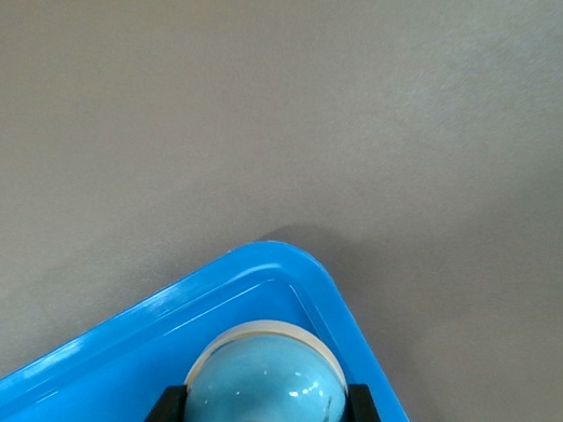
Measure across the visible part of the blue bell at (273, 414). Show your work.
True span ≈ 5.3 cm
Edge pixels: (184, 414), (345, 414)
Apparent span = 345 - 184 = 161 px
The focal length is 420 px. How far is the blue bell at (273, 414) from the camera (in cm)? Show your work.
Distance = focal length · true span / apparent span = 420 · 5.3 / 161 = 13.8 cm
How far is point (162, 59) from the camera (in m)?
0.231
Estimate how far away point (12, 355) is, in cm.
26.4
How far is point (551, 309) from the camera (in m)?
0.231
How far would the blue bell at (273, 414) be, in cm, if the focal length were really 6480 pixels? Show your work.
Distance = focal length · true span / apparent span = 6480 · 5.3 / 161 = 213.3 cm
